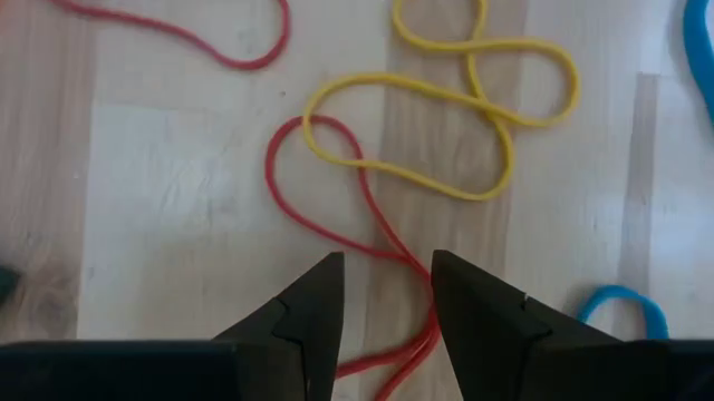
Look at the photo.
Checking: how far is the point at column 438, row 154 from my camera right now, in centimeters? 12 centimeters.
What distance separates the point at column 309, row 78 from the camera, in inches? 4 inches.
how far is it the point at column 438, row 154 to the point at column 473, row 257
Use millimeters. 37 millimeters.
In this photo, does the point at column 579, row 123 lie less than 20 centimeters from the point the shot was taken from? Yes.
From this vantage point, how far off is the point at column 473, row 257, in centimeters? 12 centimeters.
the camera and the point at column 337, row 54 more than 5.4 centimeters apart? Yes.
